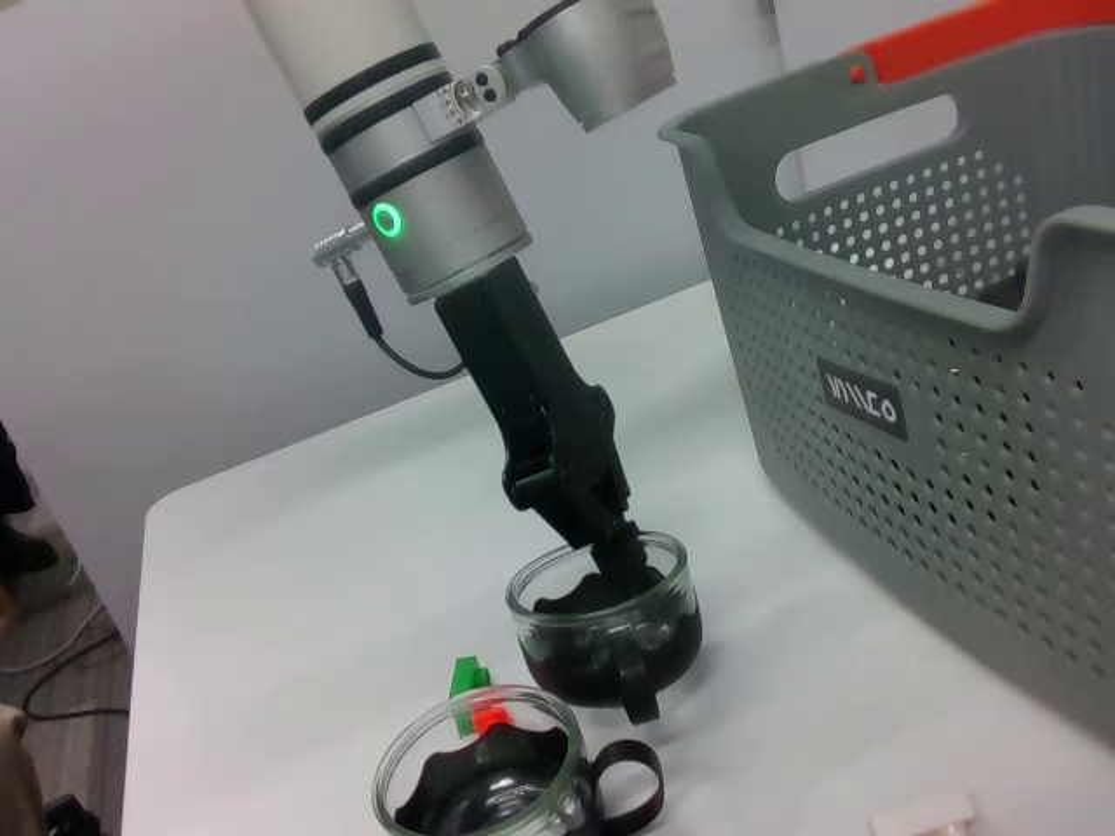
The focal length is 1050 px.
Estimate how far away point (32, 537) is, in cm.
252.9
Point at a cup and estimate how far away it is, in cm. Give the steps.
Position in the image: (614, 657)
Endpoints: (523, 655), (699, 612)
Size in pixels = sqrt((699 - 523)^2 + (655 - 612)^2) = 181 px
Physical size ≈ 7.4 cm
Distance = focal length * physical size / size in pixels = 1050 * 7.4 / 181 = 42.9 cm
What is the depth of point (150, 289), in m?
0.840
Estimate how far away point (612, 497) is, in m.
0.426
